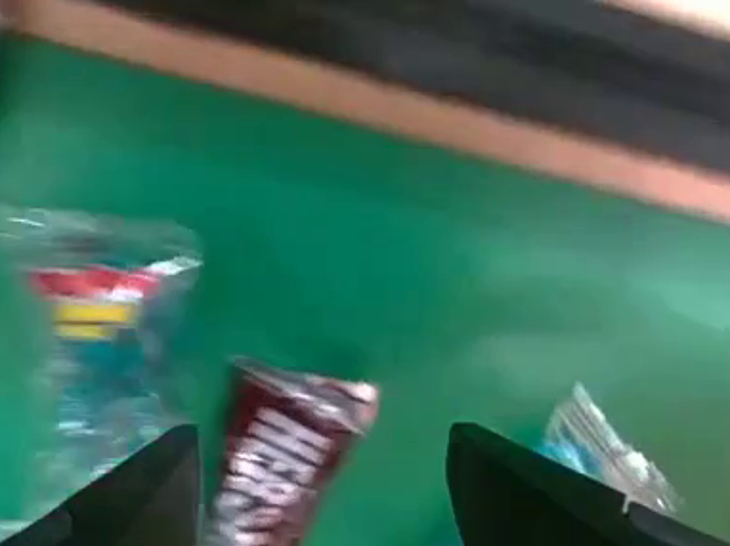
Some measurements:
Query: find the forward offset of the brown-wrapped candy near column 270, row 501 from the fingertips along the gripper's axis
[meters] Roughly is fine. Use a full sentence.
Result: Only counting the approach direction, the brown-wrapped candy near column 270, row 501 is forward of the fingertip plane by 0.01 meters.
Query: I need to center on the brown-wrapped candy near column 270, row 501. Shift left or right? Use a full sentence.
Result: The brown-wrapped candy near column 270, row 501 is positioned to the gripper's left.
